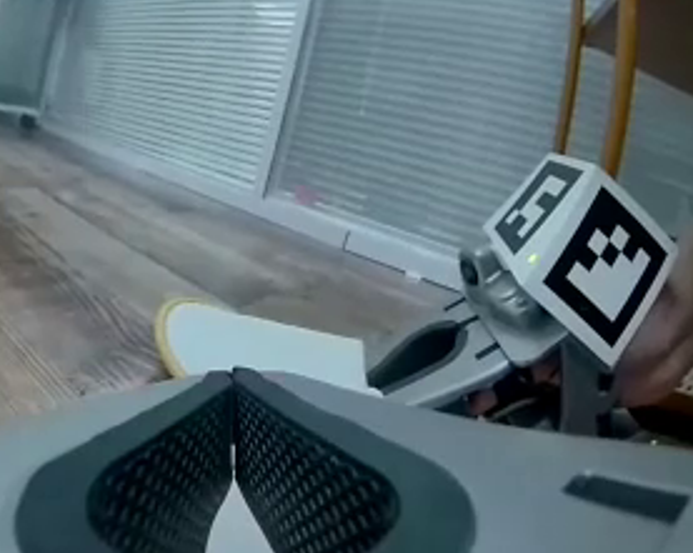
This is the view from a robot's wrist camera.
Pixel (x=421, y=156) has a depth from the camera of 72.8 centimeters.
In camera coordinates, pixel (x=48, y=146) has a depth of 79.5 centimeters.
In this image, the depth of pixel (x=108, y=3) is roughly 84.0 centimeters.
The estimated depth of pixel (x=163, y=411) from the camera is 8.2 centimeters.
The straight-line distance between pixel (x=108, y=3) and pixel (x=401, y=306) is 125.9 centimeters.
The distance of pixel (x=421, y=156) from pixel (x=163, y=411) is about 72.2 centimeters.
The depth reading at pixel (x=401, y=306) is 55.3 centimeters.
